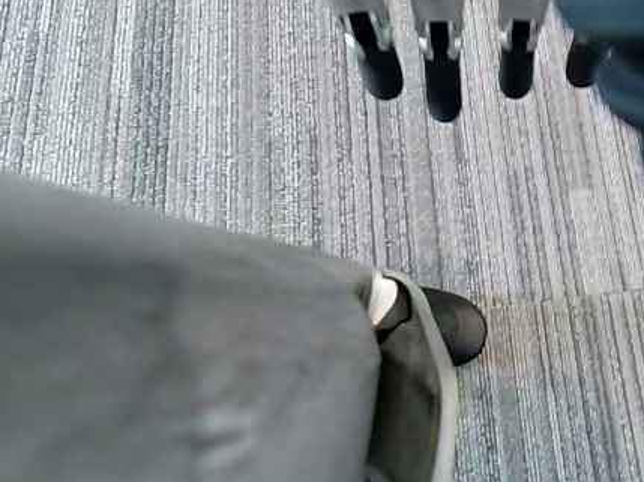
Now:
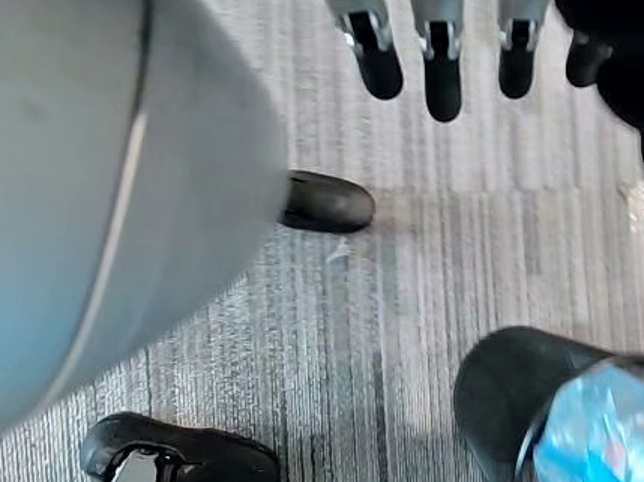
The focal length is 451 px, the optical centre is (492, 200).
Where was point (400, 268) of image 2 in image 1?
[525, 412]
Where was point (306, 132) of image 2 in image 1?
[396, 231]
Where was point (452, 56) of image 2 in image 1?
on the gripper
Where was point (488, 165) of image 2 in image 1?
[626, 255]
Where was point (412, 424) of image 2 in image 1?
out of view
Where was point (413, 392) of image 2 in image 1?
out of view
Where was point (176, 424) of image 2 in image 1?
out of view
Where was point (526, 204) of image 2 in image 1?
out of view
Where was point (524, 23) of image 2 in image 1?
on the gripper
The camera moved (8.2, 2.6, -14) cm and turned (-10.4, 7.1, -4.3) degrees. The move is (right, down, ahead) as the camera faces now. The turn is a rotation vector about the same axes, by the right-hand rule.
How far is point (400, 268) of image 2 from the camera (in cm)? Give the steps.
In image 1: (525, 412)
Lens distortion: small
Corrected for the turn = (525, 412) rotated by (10.4, -7.1, 4.3) degrees = (457, 319)
Disparity in x = 457 - 400 = 57 px
Pixels from centre = 457 - 492 = -35 px
Depth = (focal length · move right - pixels from centre · move ahead) / disparity = (451 · 8.2 - (-35) · (-14)) / 57 = (3698.2 - 490) / 57 = 3208.2 / 57 = 56.3 cm
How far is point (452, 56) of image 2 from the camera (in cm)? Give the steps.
In image 1: it moves with the camera, so can't triangulate
Depth ≈ 15.0 cm
